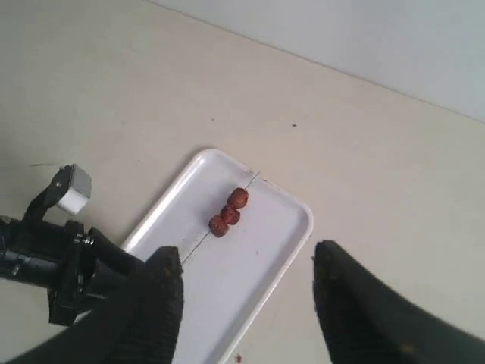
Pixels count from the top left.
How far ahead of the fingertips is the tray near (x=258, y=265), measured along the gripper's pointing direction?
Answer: 29.4 cm.
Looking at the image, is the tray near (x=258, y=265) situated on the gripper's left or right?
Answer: Right.
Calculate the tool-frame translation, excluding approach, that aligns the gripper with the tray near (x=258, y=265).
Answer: Right: 2.3 cm, then down: 20.5 cm.
